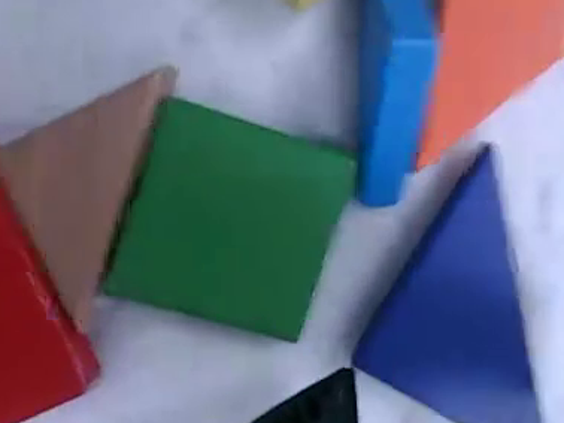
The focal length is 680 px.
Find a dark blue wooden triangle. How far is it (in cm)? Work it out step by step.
Pixel: (455, 322)
Edge pixels: (361, 334), (519, 307)
Span in the image = sqrt((519 - 361)**2 + (334 - 307)**2) = 160 px
True span ~ 3.2 cm
Depth = focal length * true span / span in the image = 680 * 3.2 / 160 = 13.6 cm
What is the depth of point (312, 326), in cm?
13.4
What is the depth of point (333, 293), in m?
0.134
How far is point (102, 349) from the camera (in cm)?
13.0
